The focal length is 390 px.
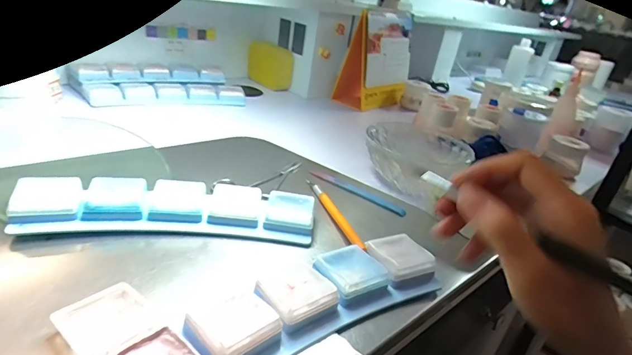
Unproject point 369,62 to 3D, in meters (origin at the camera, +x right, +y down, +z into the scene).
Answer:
(0.096, -0.205, 0.695)

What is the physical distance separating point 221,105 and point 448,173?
37.2cm

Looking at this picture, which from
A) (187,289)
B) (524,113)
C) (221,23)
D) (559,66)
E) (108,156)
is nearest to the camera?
(187,289)

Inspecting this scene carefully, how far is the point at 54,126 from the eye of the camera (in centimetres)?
46.0

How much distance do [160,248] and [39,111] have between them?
32.9 cm

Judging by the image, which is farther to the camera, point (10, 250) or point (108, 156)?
point (108, 156)

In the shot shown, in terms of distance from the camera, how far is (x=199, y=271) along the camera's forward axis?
0.27 meters

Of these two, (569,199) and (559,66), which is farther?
(559,66)

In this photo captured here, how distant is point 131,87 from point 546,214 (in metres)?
0.55

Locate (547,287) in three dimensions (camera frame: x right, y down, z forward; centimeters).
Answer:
(11.8, 5.6, 19.9)

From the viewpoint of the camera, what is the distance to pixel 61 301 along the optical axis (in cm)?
23.3

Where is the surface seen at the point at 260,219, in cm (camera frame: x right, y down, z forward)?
(-4.6, 3.5, 32.5)

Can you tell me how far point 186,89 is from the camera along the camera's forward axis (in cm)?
60.7

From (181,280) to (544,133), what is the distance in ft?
1.71

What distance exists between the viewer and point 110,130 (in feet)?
1.51

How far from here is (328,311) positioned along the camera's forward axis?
0.837ft

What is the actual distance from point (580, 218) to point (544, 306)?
50 mm

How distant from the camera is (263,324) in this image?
0.22m

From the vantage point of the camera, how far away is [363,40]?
674 millimetres

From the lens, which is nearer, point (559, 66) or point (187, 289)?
point (187, 289)

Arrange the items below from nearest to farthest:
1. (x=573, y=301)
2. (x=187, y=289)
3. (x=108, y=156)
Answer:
(x=573, y=301) → (x=187, y=289) → (x=108, y=156)

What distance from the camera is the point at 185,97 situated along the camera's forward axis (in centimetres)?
60.2

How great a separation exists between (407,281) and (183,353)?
16.0 centimetres
